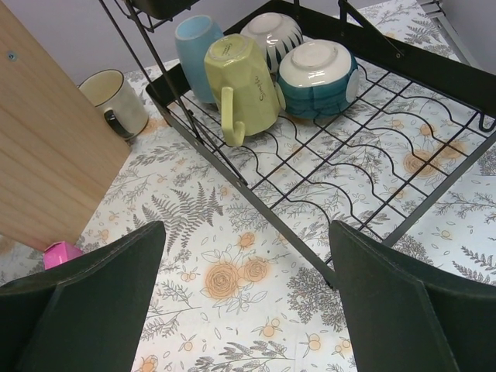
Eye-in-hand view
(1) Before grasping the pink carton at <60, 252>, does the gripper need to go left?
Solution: yep
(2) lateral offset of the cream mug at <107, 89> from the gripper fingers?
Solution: left: 22.4 cm
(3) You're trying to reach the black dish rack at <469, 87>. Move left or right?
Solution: right
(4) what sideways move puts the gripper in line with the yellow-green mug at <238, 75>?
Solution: left: 1.1 cm
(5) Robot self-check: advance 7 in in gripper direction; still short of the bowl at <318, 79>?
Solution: yep
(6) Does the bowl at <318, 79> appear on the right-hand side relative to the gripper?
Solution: yep
